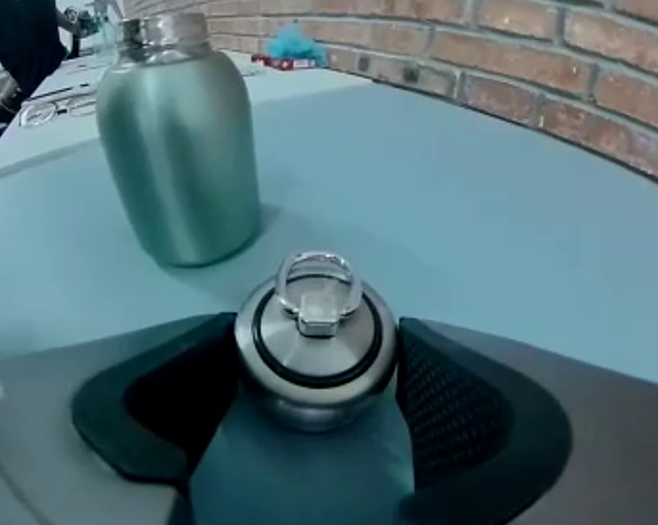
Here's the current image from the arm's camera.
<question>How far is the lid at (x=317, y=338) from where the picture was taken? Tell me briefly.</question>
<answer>8.5 cm.</answer>
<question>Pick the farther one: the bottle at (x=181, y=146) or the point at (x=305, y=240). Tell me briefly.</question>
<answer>Probably the point at (x=305, y=240).</answer>
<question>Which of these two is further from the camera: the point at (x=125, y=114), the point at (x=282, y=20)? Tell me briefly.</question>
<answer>The point at (x=282, y=20) is the farther one.</answer>
